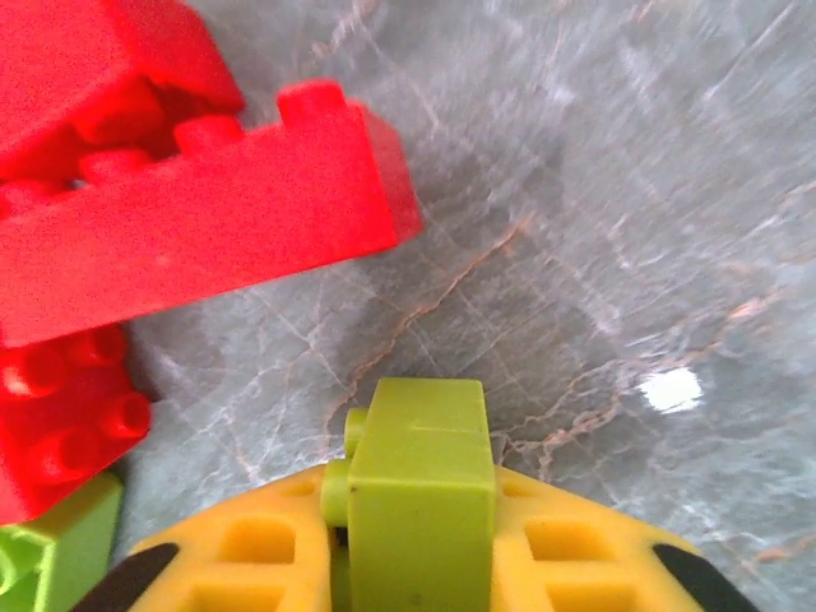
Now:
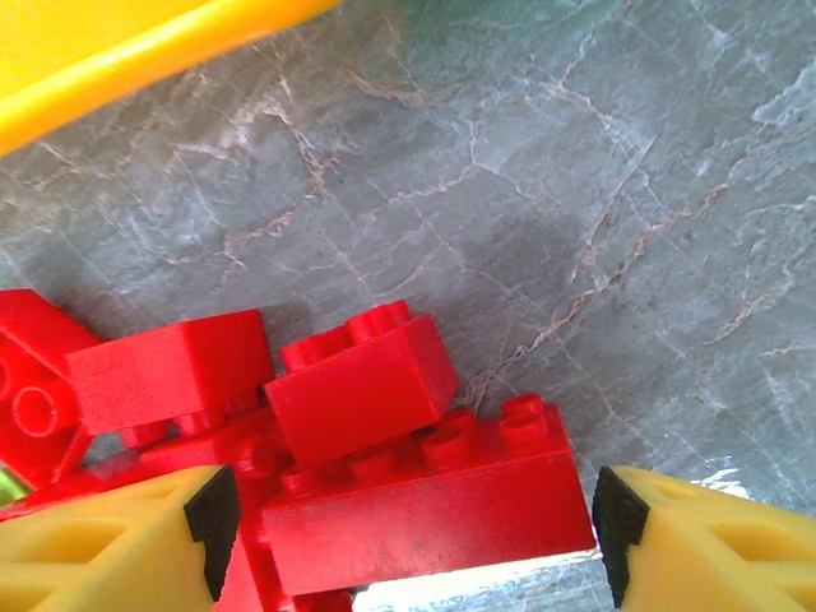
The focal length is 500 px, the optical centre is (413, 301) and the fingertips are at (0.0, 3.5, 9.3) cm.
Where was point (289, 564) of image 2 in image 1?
[5, 302]
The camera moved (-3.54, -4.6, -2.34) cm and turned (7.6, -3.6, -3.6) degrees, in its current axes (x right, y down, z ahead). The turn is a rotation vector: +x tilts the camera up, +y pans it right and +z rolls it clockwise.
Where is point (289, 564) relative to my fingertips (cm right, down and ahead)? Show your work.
In image 1: (5, 302)
Lens distortion: small
With the camera's turn undone = (5, 302) rotated by (-7.6, 3.6, 3.6) degrees = (51, 343)
Disparity in x = 51 - 289 = -238 px
Pixels from centre = 51 - 413 = -362 px
Depth = (focal length * move right - pixels from centre * move ahead) / disparity = (500 * (-3.54) - (-362) * (-2.34)) / (-238) = (-1770 - 847.08) / (-238) = -2617.08 / (-238) = 11.0 cm
Right of the camera = (x - centre x) * depth / focal length = (289 - 413) * 11.0 / 500 = -2.7 cm
Down from the camera = (y - centre y) * depth / focal length = (564 - 301) * 11.0 / 500 = 5.8 cm
From the fingertips = (right, down, depth) - fingertips = (-2.7, 5.8, 11.0) - (0.0, 3.5, 9.3) = (-2.7, 2.3, 1.7) cm
Is that point where the fingertips would close? no
